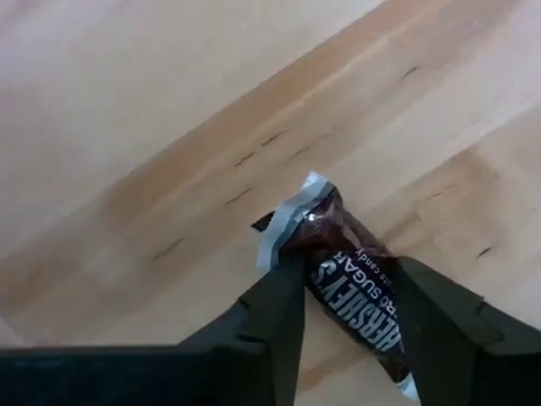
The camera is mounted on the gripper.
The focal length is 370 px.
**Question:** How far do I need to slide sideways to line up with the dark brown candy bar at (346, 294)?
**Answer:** left by 0.2 cm

